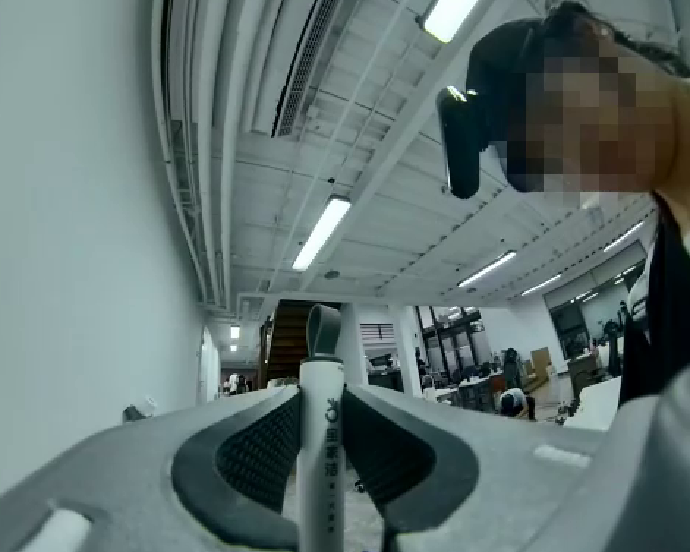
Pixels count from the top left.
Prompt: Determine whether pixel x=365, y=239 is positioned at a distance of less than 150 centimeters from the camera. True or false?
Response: False

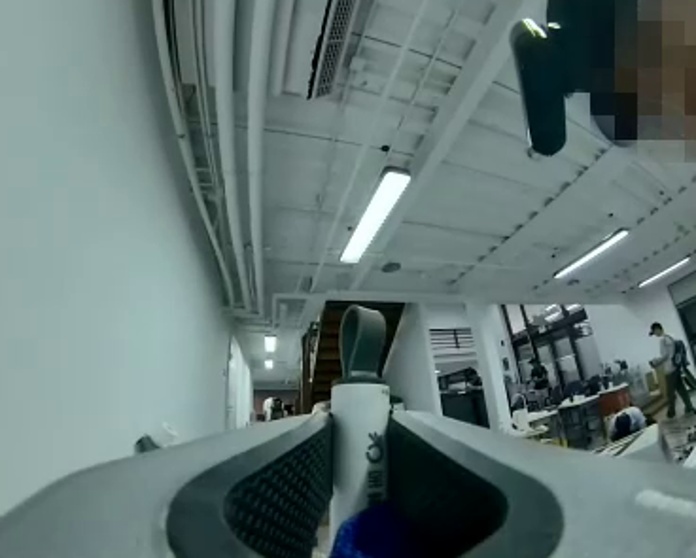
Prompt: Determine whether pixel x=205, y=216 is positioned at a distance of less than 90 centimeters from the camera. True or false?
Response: False

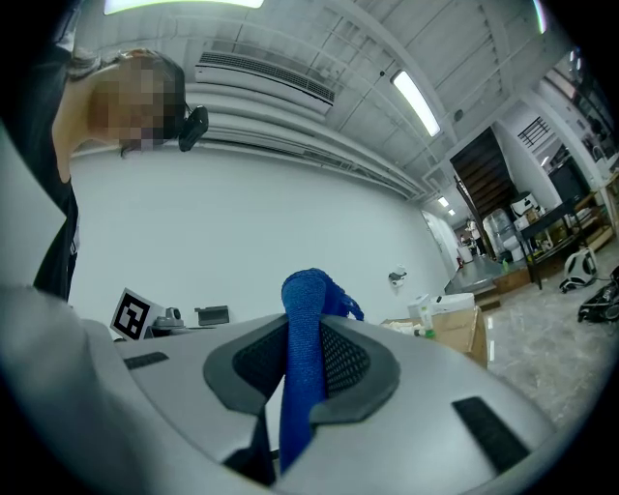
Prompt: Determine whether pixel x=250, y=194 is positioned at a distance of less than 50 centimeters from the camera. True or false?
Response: False

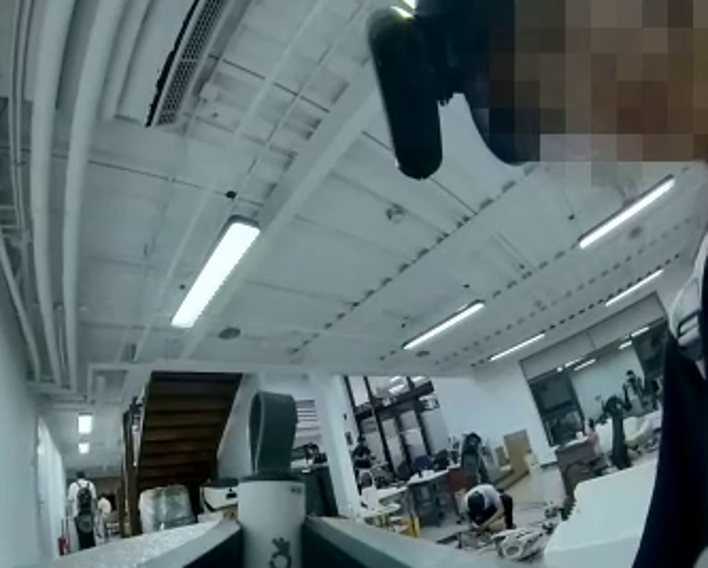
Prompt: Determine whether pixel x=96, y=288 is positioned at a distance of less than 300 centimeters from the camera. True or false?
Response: True

